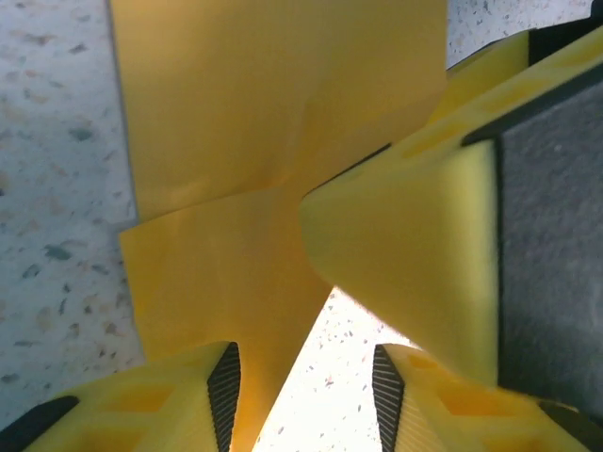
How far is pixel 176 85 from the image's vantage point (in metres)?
0.090

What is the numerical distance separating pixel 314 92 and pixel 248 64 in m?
0.023

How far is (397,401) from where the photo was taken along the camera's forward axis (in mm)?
71

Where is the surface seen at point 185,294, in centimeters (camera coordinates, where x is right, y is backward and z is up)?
(-3.1, -9.7, -1.8)

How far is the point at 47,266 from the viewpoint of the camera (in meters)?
0.079

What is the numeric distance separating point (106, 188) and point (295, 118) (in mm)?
56

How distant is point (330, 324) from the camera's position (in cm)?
12.9

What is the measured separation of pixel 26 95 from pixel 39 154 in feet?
0.039

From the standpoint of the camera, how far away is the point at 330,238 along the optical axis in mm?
66

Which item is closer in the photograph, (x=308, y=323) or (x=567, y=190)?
(x=567, y=190)

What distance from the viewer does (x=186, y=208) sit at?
0.095m

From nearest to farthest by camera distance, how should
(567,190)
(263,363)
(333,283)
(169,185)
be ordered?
(567,190) → (333,283) → (169,185) → (263,363)

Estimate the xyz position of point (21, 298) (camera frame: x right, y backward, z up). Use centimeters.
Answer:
(-5.9, -7.7, -1.5)

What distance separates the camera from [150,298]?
0.301ft

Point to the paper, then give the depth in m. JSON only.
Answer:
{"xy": [273, 122], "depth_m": 0.107}

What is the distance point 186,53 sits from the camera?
90 mm

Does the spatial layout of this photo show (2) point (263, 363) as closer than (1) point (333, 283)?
No

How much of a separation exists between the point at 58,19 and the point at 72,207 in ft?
0.128
